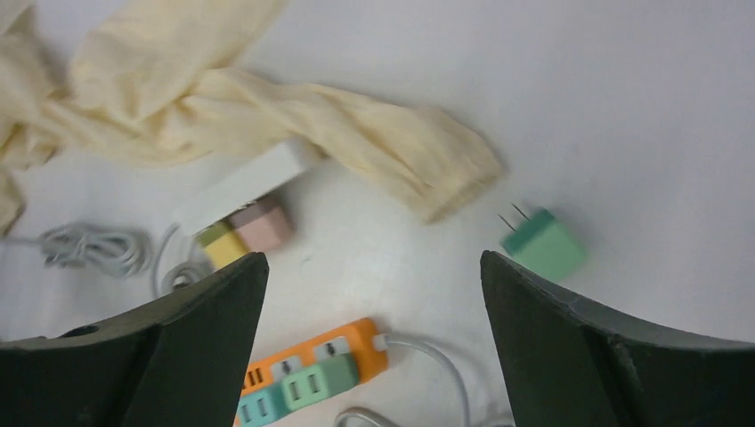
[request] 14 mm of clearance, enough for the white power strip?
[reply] nope
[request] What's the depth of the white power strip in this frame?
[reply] 335 mm from the camera.
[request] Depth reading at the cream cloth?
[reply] Close to 418 mm.
